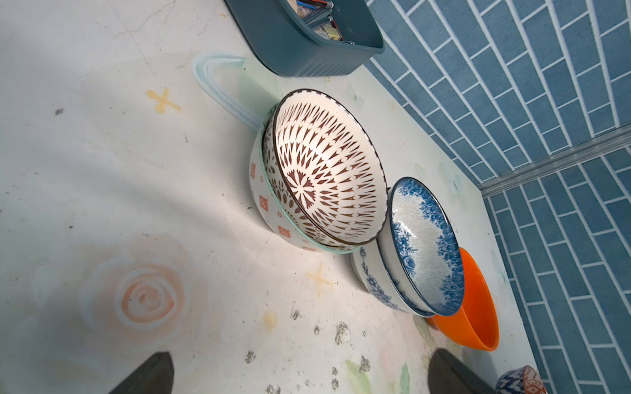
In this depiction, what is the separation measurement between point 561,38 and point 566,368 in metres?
0.648

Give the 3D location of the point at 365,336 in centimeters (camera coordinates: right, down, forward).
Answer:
(4.7, 12.6, 25.5)

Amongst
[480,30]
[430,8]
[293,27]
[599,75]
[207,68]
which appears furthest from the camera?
[599,75]

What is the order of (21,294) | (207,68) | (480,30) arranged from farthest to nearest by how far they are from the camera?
(480,30) → (207,68) → (21,294)

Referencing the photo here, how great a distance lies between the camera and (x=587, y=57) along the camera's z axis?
21.92 inches

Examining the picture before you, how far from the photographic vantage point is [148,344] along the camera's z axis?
0.134 m

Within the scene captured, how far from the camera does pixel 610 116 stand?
2.217 ft

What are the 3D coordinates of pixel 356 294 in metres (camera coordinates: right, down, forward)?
(0.041, 0.093, 0.268)

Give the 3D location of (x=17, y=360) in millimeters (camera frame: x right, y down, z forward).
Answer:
(-124, 64, 101)

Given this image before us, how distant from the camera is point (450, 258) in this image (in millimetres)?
284

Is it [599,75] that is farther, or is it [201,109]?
[599,75]

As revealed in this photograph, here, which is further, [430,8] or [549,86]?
[549,86]

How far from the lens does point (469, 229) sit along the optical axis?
2.057 feet

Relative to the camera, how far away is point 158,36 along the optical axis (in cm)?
21.2

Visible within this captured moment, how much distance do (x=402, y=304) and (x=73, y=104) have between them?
27.0 centimetres

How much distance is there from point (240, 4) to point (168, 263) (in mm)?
253

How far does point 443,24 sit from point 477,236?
435 millimetres

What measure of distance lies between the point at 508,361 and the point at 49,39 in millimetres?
726

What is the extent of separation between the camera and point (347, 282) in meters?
0.265

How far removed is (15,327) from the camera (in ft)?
0.342

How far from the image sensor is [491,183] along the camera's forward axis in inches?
33.13

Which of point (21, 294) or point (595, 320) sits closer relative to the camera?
point (21, 294)

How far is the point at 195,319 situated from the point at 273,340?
59mm
